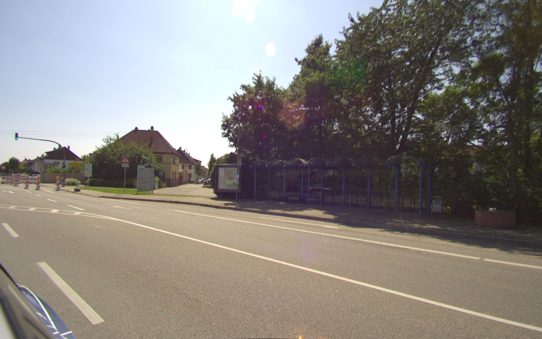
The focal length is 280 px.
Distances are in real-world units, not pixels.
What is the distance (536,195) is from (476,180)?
8.96ft

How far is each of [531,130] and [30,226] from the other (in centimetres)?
1858

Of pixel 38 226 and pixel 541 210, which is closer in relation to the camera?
pixel 38 226

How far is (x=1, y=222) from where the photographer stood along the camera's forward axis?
8980mm

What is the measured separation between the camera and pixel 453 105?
12.2 meters

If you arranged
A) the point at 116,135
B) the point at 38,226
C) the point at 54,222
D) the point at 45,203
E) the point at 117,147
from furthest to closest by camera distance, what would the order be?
the point at 116,135
the point at 117,147
the point at 45,203
the point at 54,222
the point at 38,226

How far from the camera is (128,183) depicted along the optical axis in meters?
42.7

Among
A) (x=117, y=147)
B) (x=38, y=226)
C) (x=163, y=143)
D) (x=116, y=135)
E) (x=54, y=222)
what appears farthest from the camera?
(x=163, y=143)

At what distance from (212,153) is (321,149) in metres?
40.9

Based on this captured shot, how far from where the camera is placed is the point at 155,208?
15.1 metres

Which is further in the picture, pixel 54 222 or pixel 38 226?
pixel 54 222

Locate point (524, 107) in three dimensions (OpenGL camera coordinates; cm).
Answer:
(864, 198, -945)

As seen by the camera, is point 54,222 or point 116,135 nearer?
point 54,222

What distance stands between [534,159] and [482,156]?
3.02 m

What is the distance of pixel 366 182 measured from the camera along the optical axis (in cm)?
1700

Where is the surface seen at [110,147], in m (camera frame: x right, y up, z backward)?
(-27.26, 3.59, -48.99)

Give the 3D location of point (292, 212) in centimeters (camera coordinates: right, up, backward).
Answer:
(123, -207, -1352)

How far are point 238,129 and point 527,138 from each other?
16.0m

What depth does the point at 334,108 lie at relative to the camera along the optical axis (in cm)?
1477

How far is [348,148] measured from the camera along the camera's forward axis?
54.5 ft

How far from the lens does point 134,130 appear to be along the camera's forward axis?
62036 millimetres

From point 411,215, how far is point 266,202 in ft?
29.7

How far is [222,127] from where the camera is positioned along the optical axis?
21675mm
